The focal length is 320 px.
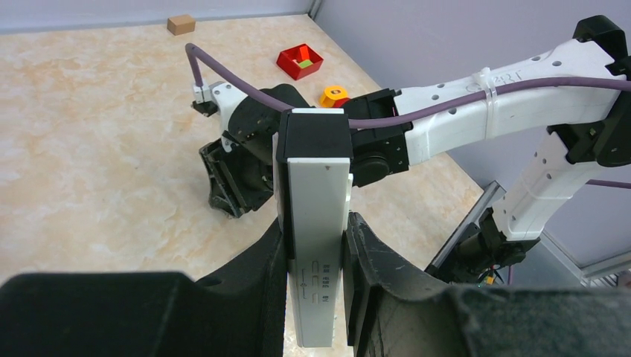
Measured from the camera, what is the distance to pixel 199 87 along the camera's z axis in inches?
14.21

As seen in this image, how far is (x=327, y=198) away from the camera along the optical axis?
0.332 feet

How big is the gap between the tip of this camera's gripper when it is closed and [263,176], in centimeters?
22.8

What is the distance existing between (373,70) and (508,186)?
48.6cm

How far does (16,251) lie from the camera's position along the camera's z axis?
347mm

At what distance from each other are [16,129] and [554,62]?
0.626m

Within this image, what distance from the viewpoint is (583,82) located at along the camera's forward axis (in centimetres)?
26.6

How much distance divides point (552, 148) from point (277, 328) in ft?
1.312

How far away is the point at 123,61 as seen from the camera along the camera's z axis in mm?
559

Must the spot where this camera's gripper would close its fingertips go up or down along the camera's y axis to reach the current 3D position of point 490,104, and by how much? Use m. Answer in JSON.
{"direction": "up", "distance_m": 0.085}

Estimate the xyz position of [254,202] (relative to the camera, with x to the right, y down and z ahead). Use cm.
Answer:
(-8.4, 3.0, 40.7)

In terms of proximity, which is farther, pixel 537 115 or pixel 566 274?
pixel 566 274

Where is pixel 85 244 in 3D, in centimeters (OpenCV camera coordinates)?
(-27.9, 7.8, 37.7)

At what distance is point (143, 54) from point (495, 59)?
0.743m

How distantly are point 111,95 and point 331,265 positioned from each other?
21.17 inches

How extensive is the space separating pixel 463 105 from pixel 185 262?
14.64 inches

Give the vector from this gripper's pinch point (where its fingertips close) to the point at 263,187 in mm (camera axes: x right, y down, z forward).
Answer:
(-67, -9, 231)

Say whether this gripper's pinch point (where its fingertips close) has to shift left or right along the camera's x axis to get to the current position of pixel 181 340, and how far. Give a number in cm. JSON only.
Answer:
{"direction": "left", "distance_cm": 1.6}

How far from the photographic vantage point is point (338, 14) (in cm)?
94.9

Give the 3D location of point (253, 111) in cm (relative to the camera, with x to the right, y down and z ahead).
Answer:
(-6.2, -6.2, 29.5)

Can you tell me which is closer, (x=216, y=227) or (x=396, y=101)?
(x=396, y=101)

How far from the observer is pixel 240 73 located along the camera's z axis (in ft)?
2.204

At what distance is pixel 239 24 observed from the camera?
0.774m

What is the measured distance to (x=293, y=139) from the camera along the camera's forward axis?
3.81 inches

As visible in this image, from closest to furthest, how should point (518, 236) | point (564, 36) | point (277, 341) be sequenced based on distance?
point (277, 341) → point (518, 236) → point (564, 36)

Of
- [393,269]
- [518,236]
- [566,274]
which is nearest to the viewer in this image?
[393,269]
